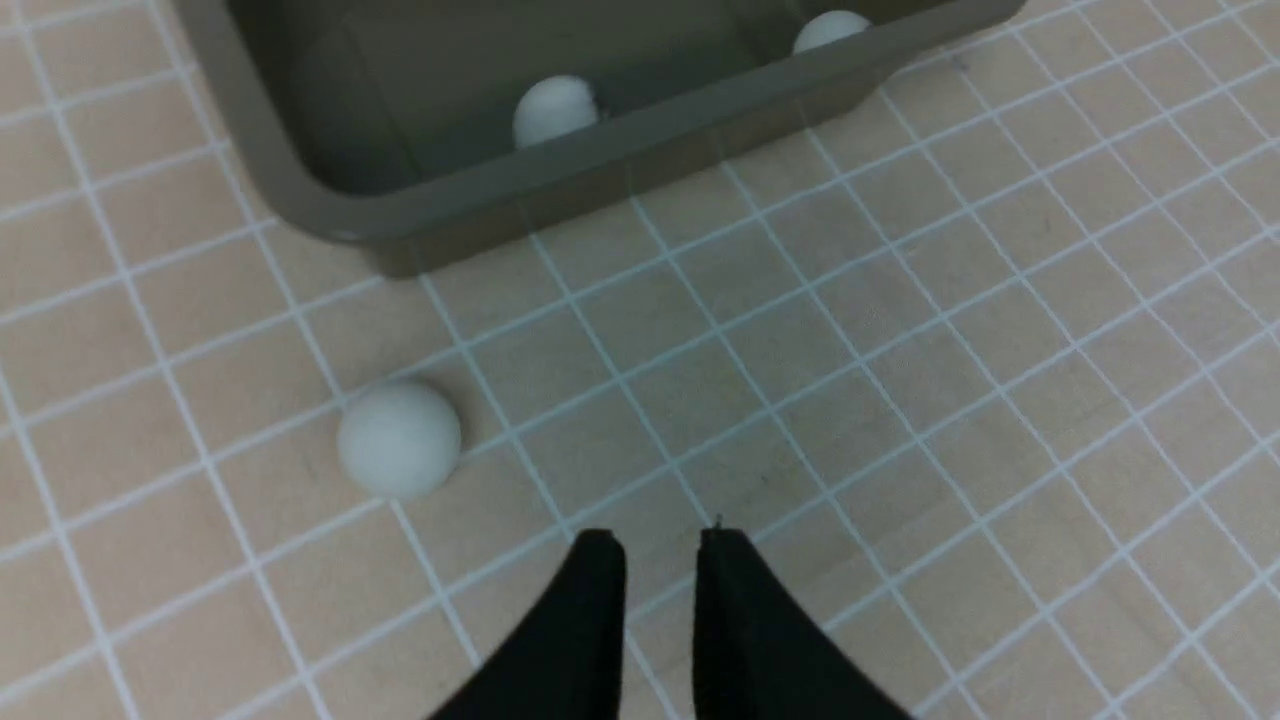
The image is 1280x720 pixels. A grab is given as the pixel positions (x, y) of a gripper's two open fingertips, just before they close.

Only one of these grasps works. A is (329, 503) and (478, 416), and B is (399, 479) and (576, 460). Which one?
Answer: A

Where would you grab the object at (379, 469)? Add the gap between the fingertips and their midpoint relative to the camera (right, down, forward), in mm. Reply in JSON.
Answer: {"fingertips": [[308, 469], [491, 439]], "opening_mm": 62, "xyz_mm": [-85, 29, 316]}

